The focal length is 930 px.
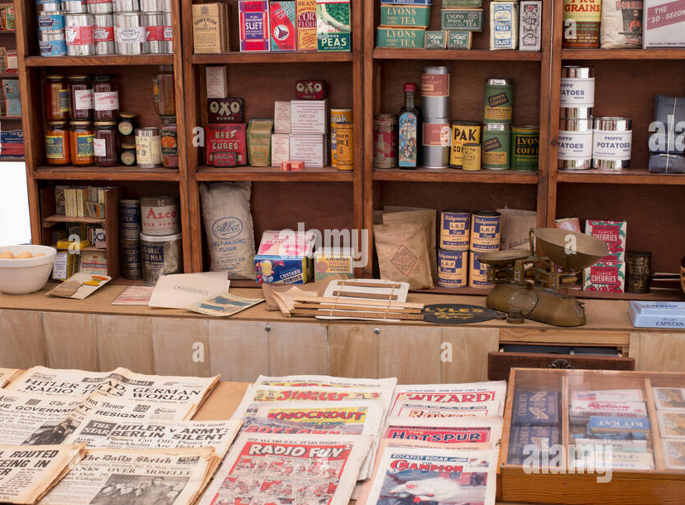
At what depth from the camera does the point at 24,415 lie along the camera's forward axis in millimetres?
2302

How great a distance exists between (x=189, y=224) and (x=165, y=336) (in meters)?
0.54

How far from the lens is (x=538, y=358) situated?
3076 millimetres

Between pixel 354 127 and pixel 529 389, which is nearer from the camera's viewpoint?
pixel 529 389

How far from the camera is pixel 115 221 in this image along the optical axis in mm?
4081

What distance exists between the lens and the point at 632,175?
363 centimetres

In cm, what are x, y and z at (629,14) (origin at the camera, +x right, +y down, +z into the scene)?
(108, -90, 357)

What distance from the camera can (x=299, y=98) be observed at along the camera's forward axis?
13.2 ft

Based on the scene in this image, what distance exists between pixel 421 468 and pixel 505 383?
549mm

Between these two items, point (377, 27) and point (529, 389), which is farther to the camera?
point (377, 27)

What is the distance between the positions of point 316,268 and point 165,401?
164cm

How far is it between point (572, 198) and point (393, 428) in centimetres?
204

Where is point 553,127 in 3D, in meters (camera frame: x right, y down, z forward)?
(0.81, -0.48, 3.63)

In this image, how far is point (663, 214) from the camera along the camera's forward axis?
3.90m

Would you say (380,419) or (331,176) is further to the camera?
(331,176)

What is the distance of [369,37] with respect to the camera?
369 cm

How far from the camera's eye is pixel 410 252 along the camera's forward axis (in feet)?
12.7

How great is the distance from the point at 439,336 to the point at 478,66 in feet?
3.92

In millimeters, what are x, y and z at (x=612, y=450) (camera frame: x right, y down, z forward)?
(550, 404, 1899)

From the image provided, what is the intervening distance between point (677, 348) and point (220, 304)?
68.3 inches

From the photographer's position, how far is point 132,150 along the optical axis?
4054 millimetres
